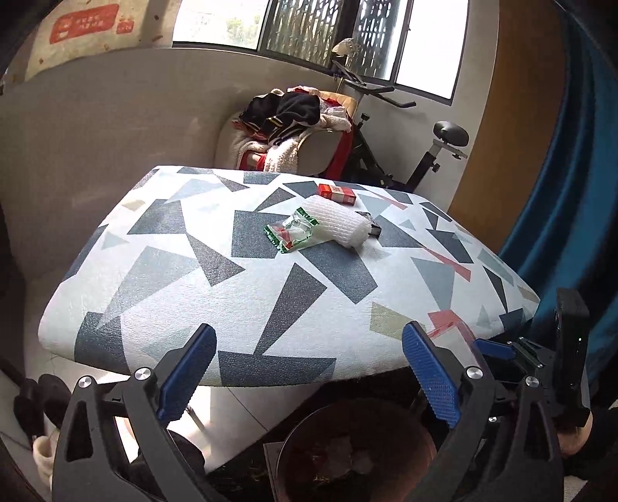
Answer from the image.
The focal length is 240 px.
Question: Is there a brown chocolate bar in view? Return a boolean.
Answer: False

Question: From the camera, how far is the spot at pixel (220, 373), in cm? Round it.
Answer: 20

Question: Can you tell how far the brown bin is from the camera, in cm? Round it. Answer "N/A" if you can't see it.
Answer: 38

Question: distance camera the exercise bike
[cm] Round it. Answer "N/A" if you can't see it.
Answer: 111

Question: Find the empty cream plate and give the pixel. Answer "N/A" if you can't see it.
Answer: N/A

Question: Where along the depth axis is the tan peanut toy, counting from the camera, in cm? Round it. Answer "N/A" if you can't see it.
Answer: N/A

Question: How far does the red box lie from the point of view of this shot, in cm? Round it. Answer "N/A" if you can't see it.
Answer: 55

